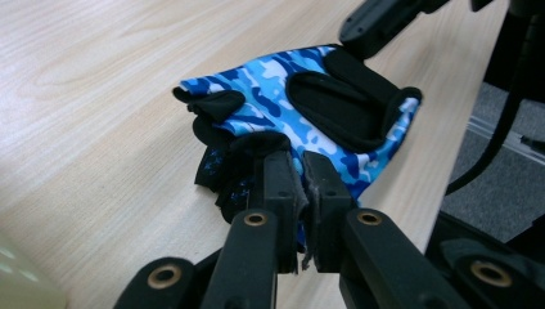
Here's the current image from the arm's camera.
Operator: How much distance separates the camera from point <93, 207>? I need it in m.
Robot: 0.146
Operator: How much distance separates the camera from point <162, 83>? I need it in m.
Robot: 0.199
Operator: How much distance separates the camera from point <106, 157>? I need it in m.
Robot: 0.162
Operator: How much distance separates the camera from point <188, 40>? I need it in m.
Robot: 0.227
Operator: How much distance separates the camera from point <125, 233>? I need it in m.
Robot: 0.140
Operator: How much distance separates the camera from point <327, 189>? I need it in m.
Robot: 0.075
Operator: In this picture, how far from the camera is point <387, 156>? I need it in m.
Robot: 0.127
